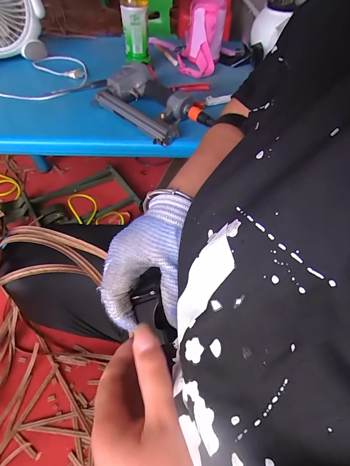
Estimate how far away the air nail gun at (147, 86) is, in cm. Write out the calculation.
Opposite edges: (106, 80), (177, 129)
Actual span ≈ 18.7 cm
Span in pixels = √((177 - 106)² + (129 - 80)²) = 86 px
Focal length ≈ 270 px
Depth = focal length × actual span / span in pixels = 270 × 18.7 / 86 = 58.7 cm
